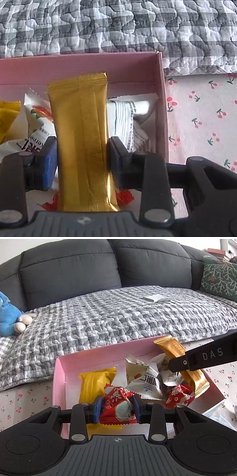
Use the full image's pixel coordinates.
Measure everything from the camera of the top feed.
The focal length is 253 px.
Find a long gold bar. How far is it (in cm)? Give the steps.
Position in the image: (83, 142)
Opposite edges: (58, 146), (106, 142)
Apparent span = √((106 − 58)² + (146 − 142)²) = 48 px
True span ≈ 2.6 cm
Distance from the camera = focal length × true span ÷ apparent span = 253 × 2.6 ÷ 48 = 13.7 cm
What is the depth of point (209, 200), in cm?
5.8
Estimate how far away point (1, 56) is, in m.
0.317
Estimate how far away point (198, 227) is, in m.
0.049
